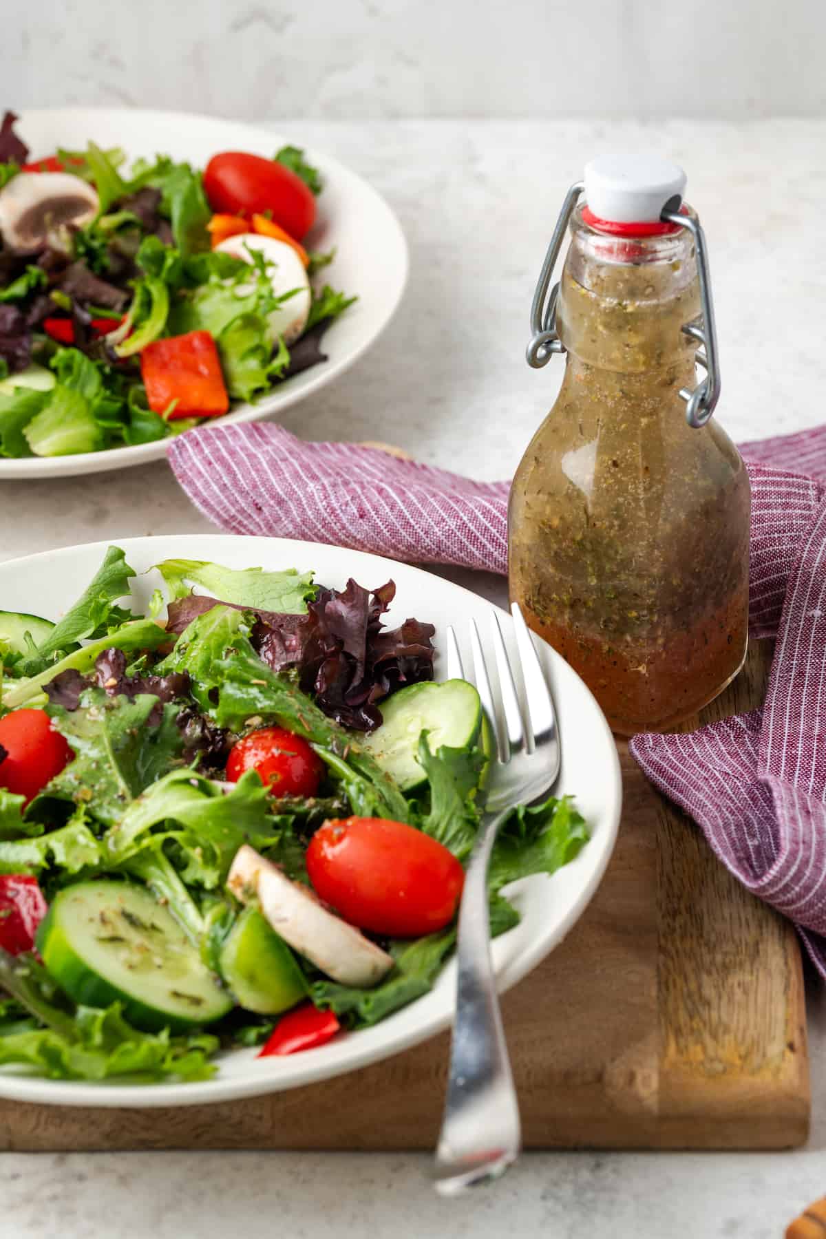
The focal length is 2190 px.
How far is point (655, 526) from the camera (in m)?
0.622
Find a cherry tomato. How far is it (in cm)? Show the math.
Location: (385, 876)
Opposite edges: (308, 848), (457, 904)
Size in pixels = √((457 − 308)² + (904 − 848)²) = 159 px
Real size ≈ 4.0 cm
Distance = focal length × real size ÷ size in pixels = 2190 × 4.0 ÷ 159 = 55.1 cm
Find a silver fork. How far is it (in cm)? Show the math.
Location: (480, 1014)
Opposite edges: (460, 1192), (514, 602)
Size in pixels = √((514 − 460)² + (1192 − 602)²) = 592 px
Real size ≈ 13.7 cm
Distance = focal length × real size ÷ size in pixels = 2190 × 13.7 ÷ 592 = 50.7 cm
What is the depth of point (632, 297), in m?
0.591
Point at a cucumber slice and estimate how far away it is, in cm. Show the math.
Location: (129, 958)
Opposite edges: (49, 908), (221, 1015)
Size in pixels = √((221 − 49)² + (1015 − 908)²) = 203 px
Real size ≈ 4.9 cm
Distance = focal length × real size ÷ size in pixels = 2190 × 4.9 ÷ 203 = 52.9 cm
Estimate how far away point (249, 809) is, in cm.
56.2
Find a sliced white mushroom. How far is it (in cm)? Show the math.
Location: (308, 922)
Opposite edges: (233, 861), (379, 980)
Size in pixels = √((379 − 233)² + (980 − 861)²) = 188 px
Real size ≈ 4.6 cm
Distance = focal length × real size ÷ size in pixels = 2190 × 4.6 ÷ 188 = 53.6 cm
